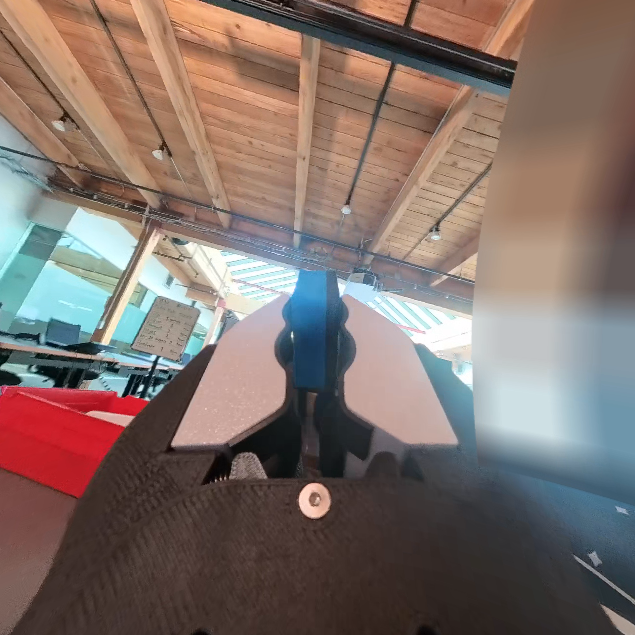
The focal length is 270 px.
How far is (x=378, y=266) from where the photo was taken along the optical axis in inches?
180.79

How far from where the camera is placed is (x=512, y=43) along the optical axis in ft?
5.404

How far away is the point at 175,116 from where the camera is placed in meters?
3.026

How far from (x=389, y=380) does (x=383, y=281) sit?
470.6cm

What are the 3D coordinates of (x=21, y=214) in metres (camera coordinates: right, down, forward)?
(-4.777, -1.660, 4.306)

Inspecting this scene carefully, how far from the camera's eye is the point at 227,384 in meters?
0.079

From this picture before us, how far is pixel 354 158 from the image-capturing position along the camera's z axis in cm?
295.9

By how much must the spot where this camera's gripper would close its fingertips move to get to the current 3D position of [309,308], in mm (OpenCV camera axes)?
(-3, 6, -28)

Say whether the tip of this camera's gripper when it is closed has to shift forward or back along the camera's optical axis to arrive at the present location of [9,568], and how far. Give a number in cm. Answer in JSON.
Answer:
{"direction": "forward", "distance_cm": 9.1}

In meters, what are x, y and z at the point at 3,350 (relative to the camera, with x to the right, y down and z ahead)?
(-2.147, 0.223, 1.821)

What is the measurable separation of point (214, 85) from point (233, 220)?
2.232 metres

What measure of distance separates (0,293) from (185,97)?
14.357ft

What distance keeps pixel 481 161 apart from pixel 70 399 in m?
3.407

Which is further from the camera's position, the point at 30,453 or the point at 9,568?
the point at 30,453

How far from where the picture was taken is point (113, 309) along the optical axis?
415.3 centimetres

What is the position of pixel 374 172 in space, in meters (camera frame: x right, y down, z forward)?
(0.655, -1.666, 3.060)

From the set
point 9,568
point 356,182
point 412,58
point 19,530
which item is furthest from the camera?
point 356,182

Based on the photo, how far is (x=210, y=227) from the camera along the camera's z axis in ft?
14.944

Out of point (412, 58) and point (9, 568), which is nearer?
point (9, 568)

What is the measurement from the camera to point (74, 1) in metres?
2.224

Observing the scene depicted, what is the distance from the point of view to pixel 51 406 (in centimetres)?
38.3

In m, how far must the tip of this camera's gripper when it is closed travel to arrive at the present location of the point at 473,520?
0.110

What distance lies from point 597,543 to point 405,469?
23.4 cm

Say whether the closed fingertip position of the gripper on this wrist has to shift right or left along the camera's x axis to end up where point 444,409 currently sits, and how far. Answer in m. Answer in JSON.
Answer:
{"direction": "right", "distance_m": 0.034}

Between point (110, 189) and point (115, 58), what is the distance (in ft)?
8.621

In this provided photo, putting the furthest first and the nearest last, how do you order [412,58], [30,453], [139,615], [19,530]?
[412,58] → [30,453] → [19,530] → [139,615]

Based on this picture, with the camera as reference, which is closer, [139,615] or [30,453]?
[139,615]
